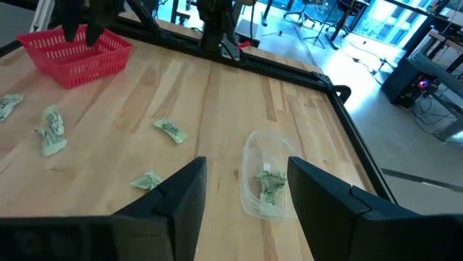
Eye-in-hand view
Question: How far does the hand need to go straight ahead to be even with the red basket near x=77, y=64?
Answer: 30.6cm

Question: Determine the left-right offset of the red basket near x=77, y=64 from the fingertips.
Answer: 26.4cm to the left

